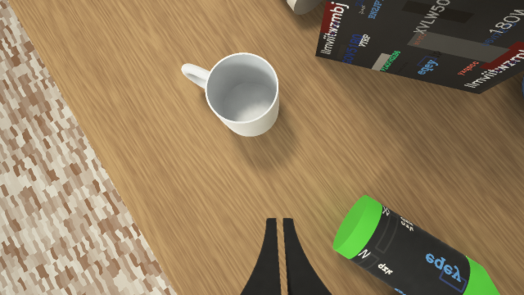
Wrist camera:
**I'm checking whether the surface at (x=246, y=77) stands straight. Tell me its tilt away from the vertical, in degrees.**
3 degrees

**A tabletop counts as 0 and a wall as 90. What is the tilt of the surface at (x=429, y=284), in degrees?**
19 degrees

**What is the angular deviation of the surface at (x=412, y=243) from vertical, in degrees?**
67 degrees

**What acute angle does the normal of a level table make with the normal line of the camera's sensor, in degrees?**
11 degrees

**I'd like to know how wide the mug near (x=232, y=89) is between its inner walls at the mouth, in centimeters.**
6.8 cm

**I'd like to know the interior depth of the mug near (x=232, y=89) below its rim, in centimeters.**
6.6 cm

